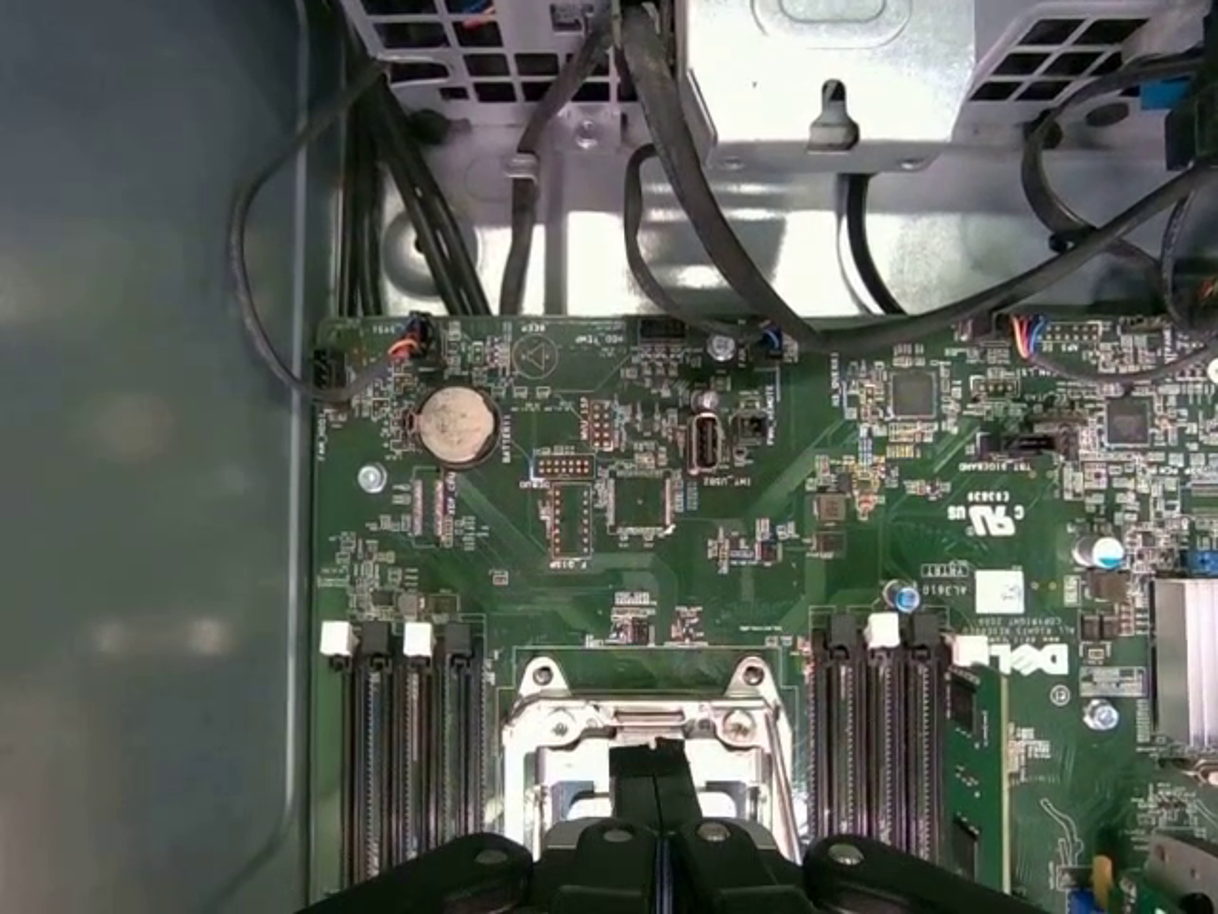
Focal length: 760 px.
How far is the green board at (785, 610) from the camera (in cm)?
20.4
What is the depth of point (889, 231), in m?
0.22
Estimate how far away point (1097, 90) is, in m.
0.20
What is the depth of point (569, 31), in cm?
18.0
